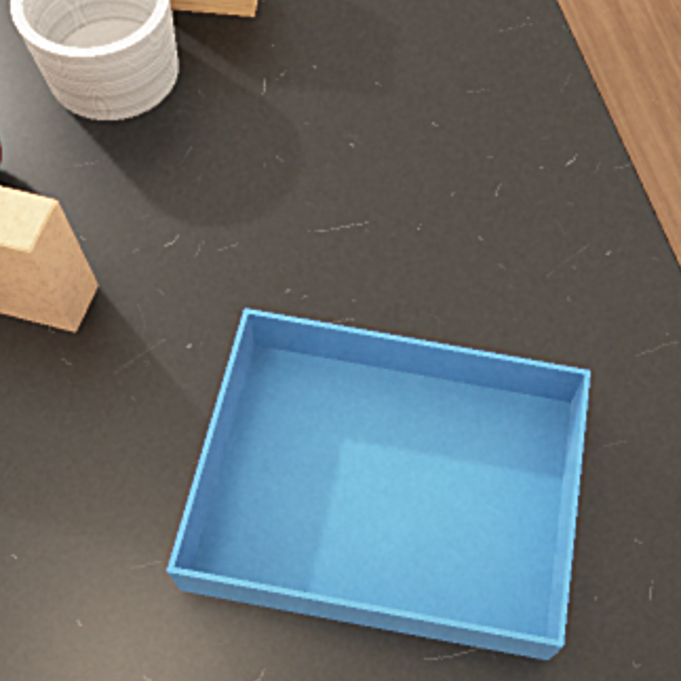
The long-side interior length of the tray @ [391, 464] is 5 in.
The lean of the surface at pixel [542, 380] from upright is 0 degrees.
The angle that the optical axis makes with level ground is 64 degrees.
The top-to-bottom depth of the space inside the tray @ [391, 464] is 1 in.
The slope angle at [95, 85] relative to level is 86 degrees.
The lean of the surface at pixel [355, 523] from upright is 90 degrees.
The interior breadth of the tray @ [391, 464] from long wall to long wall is 4 in.
